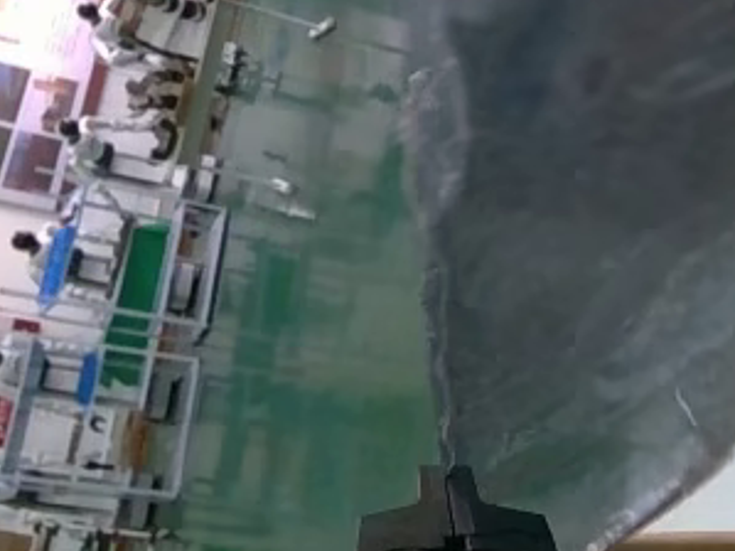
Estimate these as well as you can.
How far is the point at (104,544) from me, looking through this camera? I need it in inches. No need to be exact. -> 245 in
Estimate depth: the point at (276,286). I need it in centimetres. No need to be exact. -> 526 cm
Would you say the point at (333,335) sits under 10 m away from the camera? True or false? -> true
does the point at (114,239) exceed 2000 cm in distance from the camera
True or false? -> false
